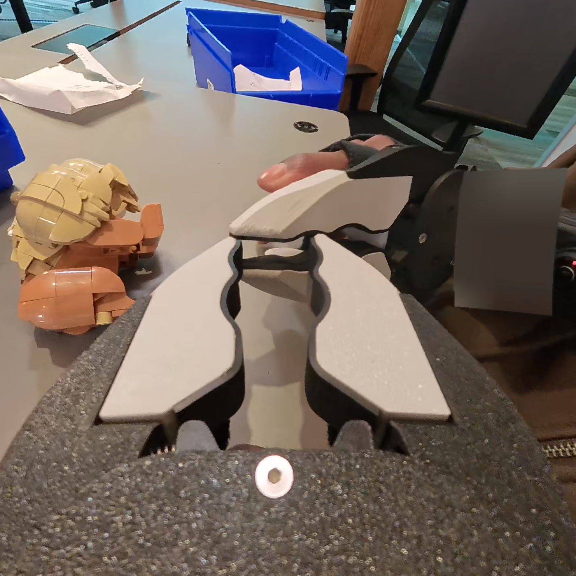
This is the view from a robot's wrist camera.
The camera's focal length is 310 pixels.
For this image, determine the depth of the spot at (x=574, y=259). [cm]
13.8 cm
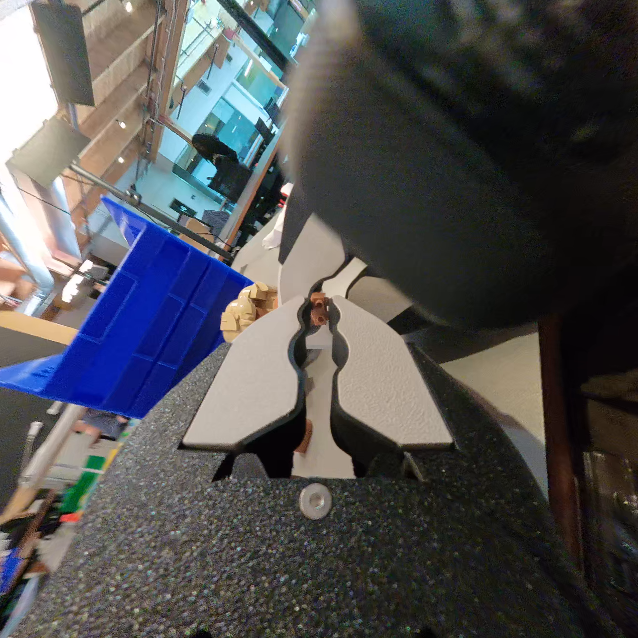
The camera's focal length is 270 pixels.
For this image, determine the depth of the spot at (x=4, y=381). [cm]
25.4 cm
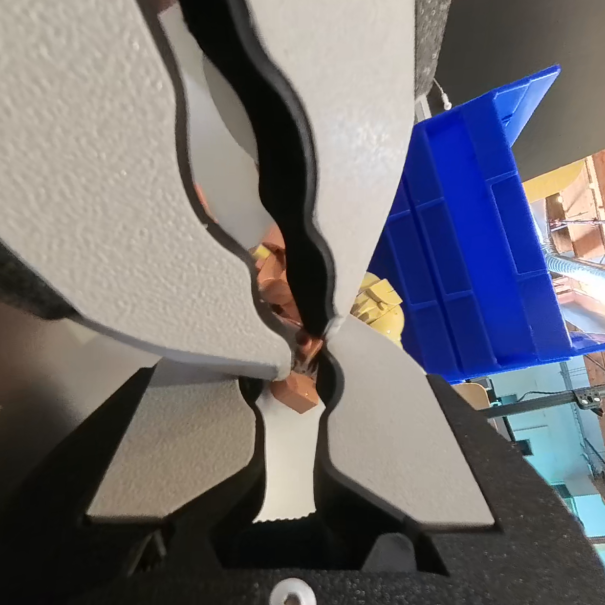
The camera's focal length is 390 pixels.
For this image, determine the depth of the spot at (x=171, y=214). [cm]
5.4 cm
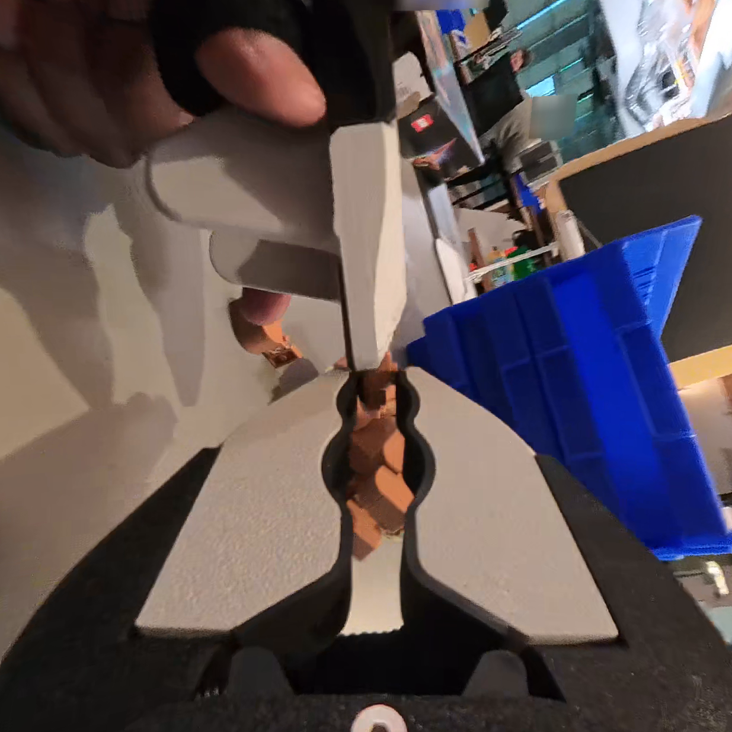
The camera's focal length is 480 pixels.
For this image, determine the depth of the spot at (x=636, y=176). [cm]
65.3 cm
